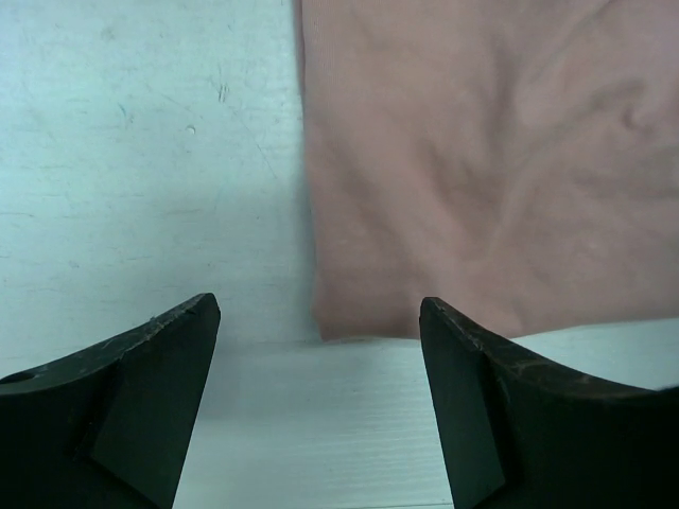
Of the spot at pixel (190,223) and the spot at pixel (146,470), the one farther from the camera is the spot at pixel (190,223).
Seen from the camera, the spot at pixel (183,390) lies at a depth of 119 mm.
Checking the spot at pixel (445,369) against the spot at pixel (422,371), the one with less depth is the spot at pixel (445,369).
